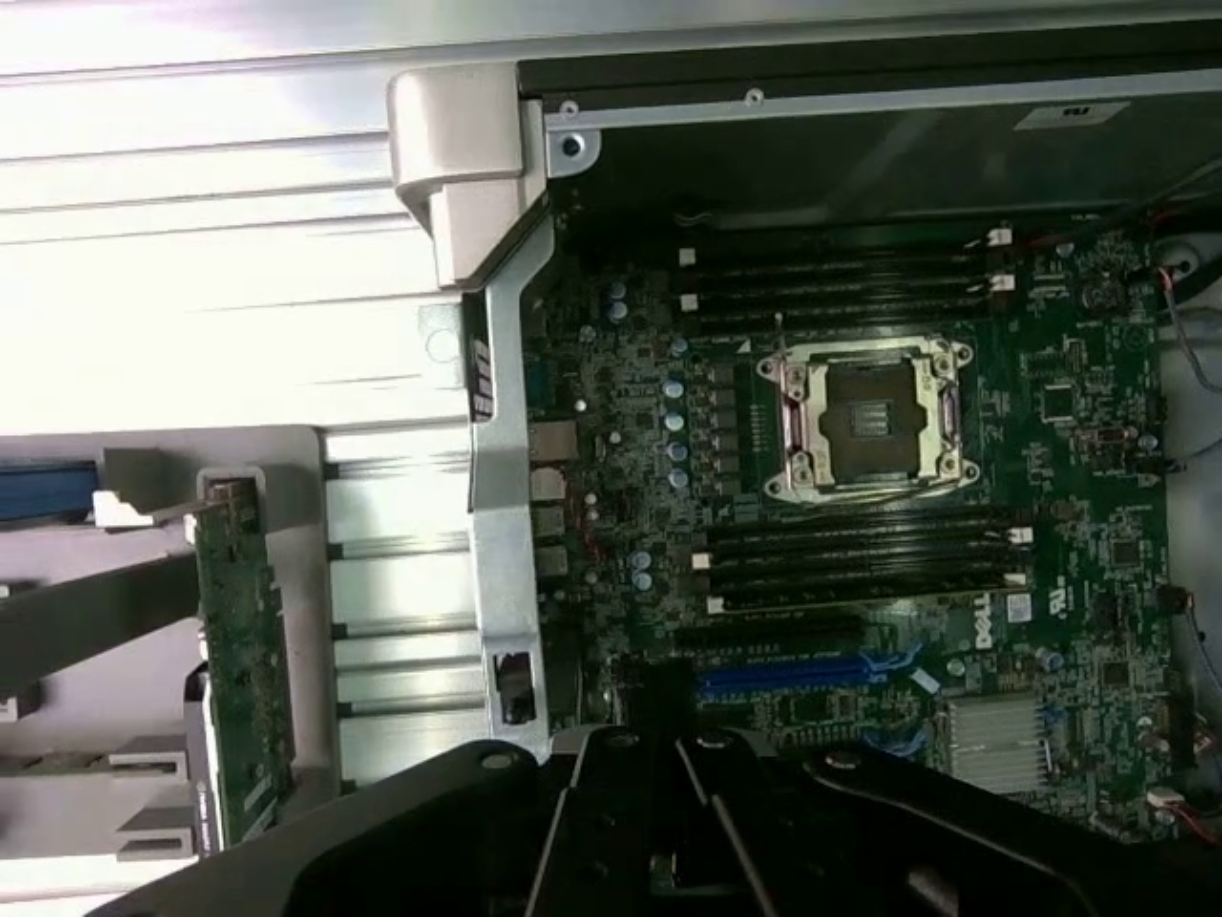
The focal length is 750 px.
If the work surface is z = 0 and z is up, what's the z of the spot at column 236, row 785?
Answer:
about 0.069 m
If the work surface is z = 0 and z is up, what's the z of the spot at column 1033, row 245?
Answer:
about 0.025 m
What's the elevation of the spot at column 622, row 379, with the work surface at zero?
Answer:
about 0.017 m
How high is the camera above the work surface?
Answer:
about 0.367 m
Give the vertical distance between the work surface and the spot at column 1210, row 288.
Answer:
about 0.000 m
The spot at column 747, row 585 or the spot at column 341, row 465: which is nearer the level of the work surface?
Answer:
the spot at column 341, row 465
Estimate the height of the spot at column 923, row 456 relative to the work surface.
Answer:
about 0.020 m
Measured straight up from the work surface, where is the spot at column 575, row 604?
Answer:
about 0.017 m
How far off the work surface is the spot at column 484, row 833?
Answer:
about 0.273 m
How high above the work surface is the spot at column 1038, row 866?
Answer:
about 0.291 m
